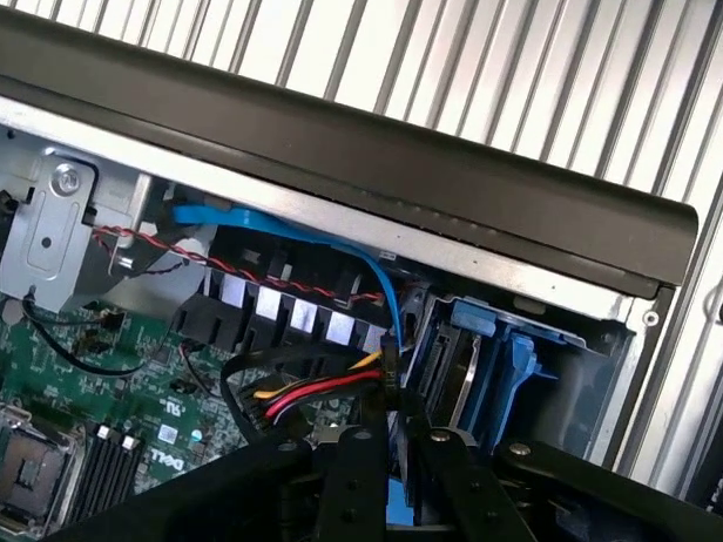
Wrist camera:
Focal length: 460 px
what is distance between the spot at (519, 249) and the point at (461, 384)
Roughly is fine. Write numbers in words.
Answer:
Fifty-nine millimetres
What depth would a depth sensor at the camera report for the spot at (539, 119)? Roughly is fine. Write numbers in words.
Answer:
Three hundred thirty-seven millimetres
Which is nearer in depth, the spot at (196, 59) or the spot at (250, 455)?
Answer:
The spot at (250, 455)
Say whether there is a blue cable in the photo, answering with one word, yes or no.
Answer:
Yes
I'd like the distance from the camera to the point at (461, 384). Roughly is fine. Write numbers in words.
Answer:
One hundred eighty-four millimetres
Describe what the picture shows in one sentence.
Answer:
A black gripper reaches into an open Dell computer case with a green circuit board, coloured cables and blue plastic drive holders, resting on a ridged metallic surface.
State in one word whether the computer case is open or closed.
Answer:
Open
